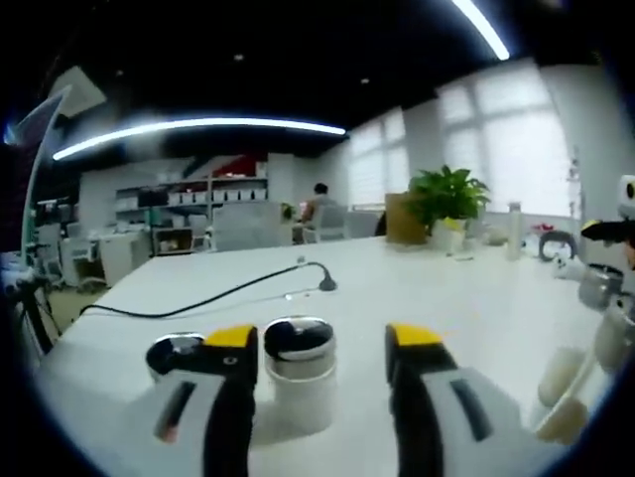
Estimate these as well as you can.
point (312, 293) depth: 407 millimeters
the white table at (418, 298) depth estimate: 351 millimeters
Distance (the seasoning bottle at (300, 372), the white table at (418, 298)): 321 millimeters
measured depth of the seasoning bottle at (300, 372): 99 millimeters
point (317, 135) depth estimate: 4912 millimeters
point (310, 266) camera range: 615 millimeters
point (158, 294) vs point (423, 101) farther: point (423, 101)
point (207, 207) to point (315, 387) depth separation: 4167 millimeters
